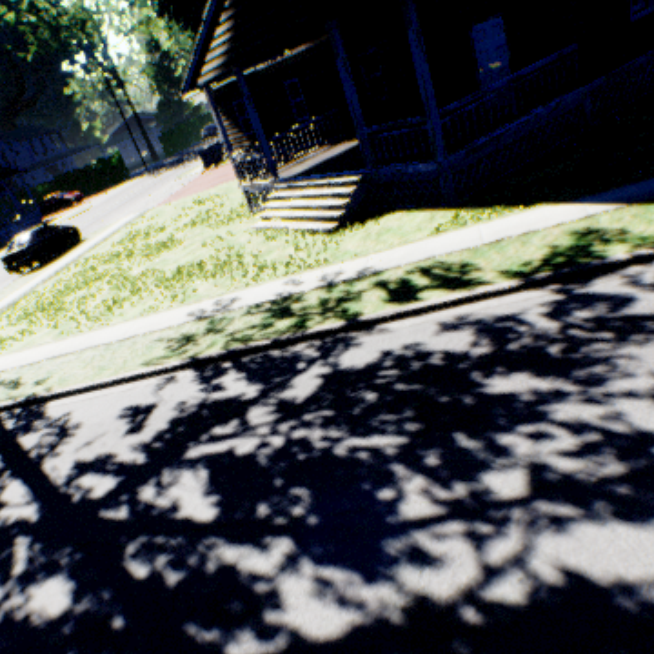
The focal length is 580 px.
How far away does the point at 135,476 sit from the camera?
7.58 m

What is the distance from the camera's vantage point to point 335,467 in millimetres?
6419

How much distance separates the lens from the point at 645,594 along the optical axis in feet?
13.2

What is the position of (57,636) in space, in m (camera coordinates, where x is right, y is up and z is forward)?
(-2.67, -3.06, 5.25)

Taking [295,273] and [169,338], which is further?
[295,273]

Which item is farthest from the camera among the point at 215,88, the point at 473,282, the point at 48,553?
the point at 215,88

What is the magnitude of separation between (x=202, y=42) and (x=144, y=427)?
1356 centimetres

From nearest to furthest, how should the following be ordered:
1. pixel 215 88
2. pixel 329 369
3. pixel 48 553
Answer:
1. pixel 48 553
2. pixel 329 369
3. pixel 215 88

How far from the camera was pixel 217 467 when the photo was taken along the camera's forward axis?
716cm

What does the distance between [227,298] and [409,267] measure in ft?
14.1

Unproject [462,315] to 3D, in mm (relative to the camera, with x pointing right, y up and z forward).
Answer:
(1988, 124, 8927)

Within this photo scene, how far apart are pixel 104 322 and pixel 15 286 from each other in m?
12.8

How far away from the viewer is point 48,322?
57.3 feet

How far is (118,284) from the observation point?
1888 cm

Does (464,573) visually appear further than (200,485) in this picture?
No

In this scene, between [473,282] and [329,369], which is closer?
[329,369]

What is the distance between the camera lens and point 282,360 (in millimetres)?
9509

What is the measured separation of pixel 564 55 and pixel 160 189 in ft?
103

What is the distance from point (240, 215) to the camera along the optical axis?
73.2ft

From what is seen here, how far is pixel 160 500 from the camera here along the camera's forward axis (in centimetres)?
687

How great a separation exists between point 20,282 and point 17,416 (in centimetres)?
1682

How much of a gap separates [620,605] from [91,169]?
66.9 metres

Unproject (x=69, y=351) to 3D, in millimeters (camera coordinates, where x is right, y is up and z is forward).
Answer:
(-6192, -626, 13572)
